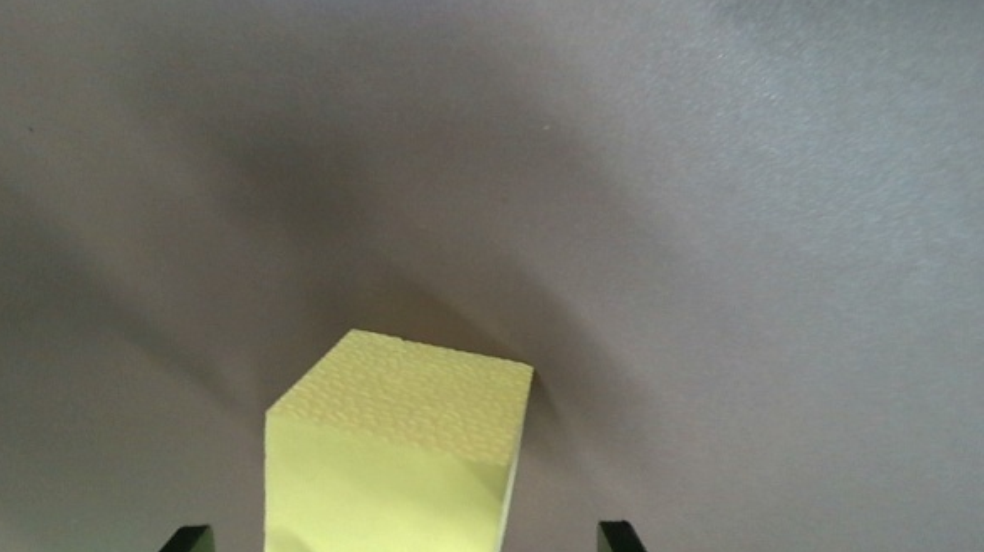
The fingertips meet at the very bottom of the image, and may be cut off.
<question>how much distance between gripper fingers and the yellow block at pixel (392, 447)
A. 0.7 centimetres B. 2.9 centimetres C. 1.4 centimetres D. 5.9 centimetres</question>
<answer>B</answer>
